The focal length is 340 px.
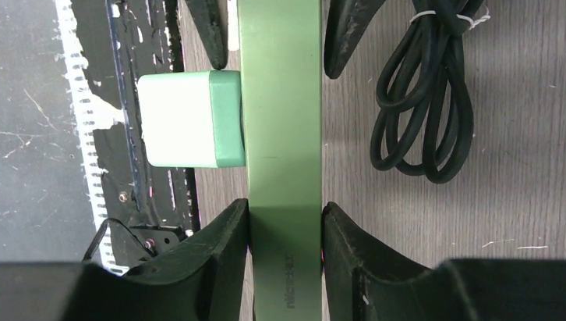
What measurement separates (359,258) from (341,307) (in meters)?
0.015

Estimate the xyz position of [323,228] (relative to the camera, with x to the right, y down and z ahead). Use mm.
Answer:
(15, 25, 125)

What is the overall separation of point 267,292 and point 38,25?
366mm

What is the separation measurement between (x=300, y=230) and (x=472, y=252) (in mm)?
172

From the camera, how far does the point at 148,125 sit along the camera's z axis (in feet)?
0.459

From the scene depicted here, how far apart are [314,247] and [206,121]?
0.065 meters

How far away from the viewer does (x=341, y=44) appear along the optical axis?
0.403 ft

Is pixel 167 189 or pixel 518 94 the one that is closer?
pixel 518 94

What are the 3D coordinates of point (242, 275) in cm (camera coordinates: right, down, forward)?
(-1.5, 4.1, 12.1)

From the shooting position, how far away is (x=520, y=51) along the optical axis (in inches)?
8.05

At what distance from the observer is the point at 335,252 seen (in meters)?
0.097

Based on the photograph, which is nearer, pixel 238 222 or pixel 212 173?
pixel 238 222

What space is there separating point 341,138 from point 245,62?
0.502 ft

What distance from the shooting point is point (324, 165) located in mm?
264

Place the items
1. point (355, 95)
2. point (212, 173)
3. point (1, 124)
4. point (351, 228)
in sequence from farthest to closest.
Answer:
point (1, 124), point (212, 173), point (355, 95), point (351, 228)

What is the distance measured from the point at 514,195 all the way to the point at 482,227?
0.030 meters

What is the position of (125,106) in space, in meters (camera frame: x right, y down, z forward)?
(-0.149, -0.051, 0.322)

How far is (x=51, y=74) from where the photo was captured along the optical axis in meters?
0.347

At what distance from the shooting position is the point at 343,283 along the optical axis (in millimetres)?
83

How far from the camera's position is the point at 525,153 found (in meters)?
0.213

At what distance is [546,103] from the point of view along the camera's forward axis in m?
0.204

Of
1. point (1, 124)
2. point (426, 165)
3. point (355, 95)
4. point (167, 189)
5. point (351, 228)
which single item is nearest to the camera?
point (351, 228)
